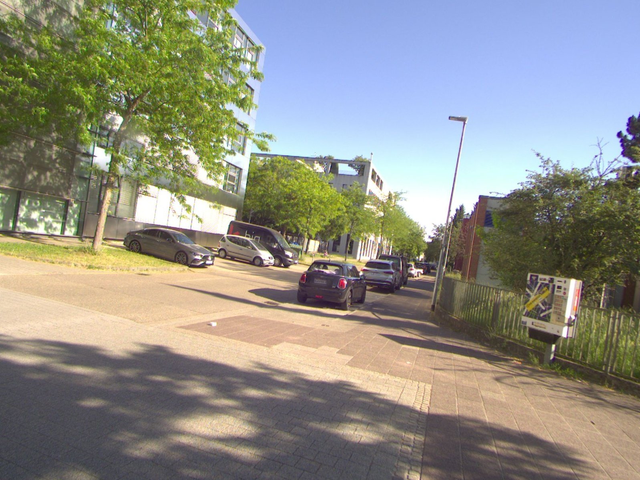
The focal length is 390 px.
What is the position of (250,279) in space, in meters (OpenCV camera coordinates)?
(-3.07, 1.64, 17.13)

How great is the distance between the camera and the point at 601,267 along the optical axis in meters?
12.9

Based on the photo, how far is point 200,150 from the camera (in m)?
18.4

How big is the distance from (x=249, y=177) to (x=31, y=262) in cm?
3215

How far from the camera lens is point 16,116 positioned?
12093mm

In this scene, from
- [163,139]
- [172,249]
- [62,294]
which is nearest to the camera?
[62,294]

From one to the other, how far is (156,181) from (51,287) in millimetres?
10031

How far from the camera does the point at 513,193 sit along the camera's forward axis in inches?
532

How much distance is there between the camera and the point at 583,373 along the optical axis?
7226 millimetres

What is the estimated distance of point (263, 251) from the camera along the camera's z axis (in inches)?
986

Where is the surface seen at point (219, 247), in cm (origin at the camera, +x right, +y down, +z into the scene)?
(-664, 48, 2559)

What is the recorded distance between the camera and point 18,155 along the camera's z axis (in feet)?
50.2

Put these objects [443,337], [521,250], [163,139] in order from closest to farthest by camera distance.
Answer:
[443,337], [521,250], [163,139]

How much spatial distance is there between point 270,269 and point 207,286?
459 inches

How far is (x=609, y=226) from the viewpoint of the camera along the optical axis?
11.3m

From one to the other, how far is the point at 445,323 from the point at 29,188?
1686cm

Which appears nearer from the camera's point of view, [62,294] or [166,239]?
[62,294]

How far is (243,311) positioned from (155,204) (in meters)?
16.8

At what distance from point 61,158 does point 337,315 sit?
14368 mm

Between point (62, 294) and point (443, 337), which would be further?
point (443, 337)

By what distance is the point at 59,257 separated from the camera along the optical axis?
1249 cm

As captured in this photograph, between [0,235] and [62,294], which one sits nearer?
[62,294]

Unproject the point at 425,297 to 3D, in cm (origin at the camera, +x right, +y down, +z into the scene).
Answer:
(533, 284, 2028)
